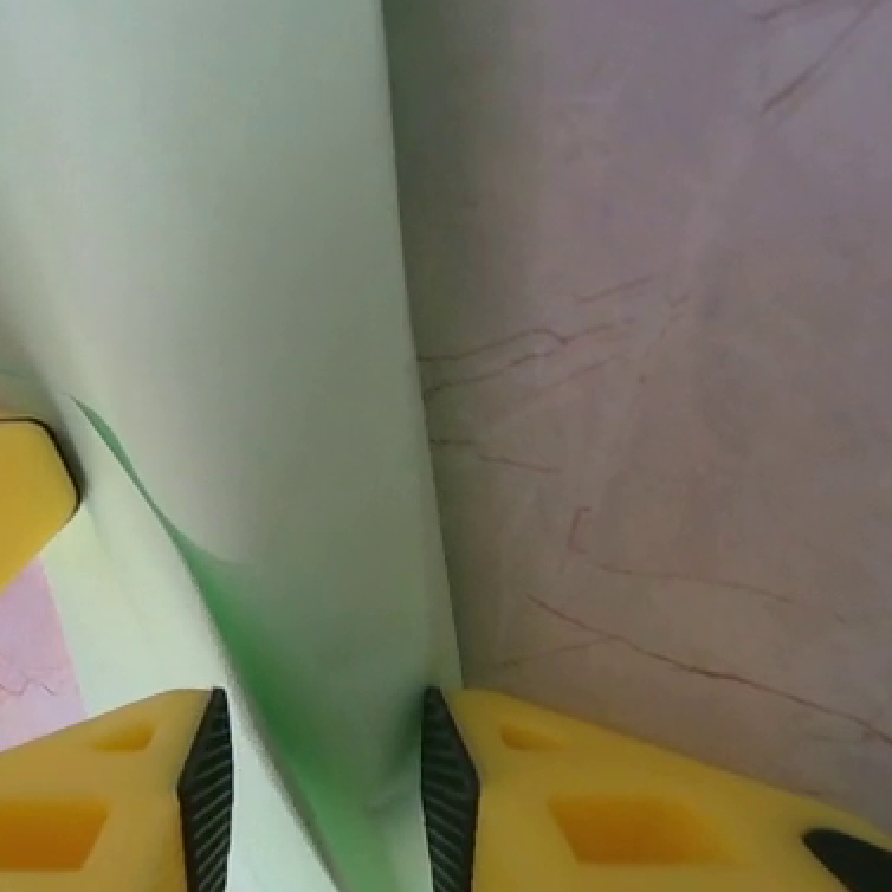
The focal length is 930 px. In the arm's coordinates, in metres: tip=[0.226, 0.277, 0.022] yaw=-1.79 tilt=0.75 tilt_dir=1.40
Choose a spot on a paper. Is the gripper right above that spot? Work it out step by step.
Paper: pixel (128, 3)
Going straight down, the gripper lands at: (357, 707)
Offset right in the picture ~ -0.028 m
Offset up in the picture ~ 0.065 m
Picture right, in the arm's axes = (cos(yaw), sin(yaw)) = (cos(-1.79), sin(-1.79)) = (-0.217, -0.976)
Picture up, in the arm's axes = (-sin(yaw), cos(yaw)) = (0.976, -0.217)
Move = offset right * picture right + offset up * picture up = -0.028 * (-0.217, -0.976) + 0.065 * (0.976, -0.217) = (0.070, 0.013) m
Goal = tip + move = (0.226, 0.277) + (0.070, 0.013) = (0.296, 0.290) m
Length of the move = sqrt(0.070**2 + 0.013**2) = 0.071 m
Lined up (within 0.02 m)? 0.071 >= 0.02, so no
